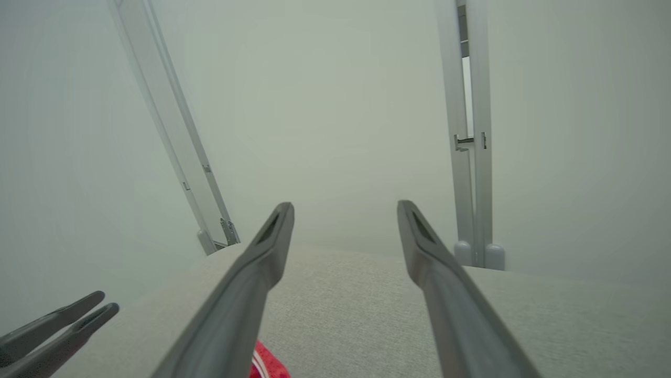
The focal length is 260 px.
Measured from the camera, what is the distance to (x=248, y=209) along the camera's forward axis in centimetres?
106.5

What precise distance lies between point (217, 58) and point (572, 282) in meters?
1.014

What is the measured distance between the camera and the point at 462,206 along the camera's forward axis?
59.8 cm

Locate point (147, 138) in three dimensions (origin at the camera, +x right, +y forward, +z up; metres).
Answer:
(-0.796, 1.062, 0.214)

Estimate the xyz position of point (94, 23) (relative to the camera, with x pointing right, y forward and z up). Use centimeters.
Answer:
(-87.3, 87.2, 60.0)

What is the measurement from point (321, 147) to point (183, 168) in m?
0.782

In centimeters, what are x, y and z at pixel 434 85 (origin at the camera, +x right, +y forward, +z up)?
(20.4, 53.1, 21.6)

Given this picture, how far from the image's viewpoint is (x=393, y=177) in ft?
2.174

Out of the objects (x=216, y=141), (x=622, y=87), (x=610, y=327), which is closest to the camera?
(x=610, y=327)

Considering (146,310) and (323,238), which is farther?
(323,238)

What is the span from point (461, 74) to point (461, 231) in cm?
35.2

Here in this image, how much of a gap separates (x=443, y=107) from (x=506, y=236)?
31.8cm

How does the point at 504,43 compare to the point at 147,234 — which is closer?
the point at 504,43

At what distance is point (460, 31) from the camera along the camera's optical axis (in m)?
0.471

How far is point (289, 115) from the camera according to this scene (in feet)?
2.516

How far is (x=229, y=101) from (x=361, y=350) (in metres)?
0.871

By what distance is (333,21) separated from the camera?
59.1 cm

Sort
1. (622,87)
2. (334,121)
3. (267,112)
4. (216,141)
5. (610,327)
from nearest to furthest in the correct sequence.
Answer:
(610,327) < (622,87) < (334,121) < (267,112) < (216,141)

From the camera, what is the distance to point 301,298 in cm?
35.9

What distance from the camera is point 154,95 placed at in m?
1.067

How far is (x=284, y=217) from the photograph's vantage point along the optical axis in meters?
0.098

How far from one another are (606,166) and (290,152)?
0.735 meters
